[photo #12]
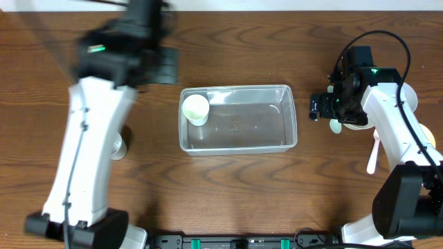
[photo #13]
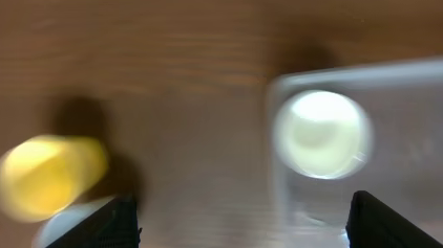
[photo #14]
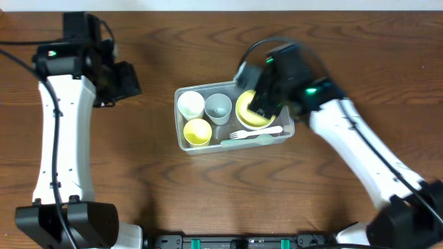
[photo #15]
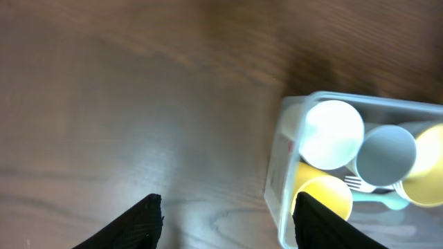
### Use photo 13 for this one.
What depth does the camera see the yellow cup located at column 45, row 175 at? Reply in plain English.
The camera is 36.0 cm from the yellow cup located at column 45, row 175.

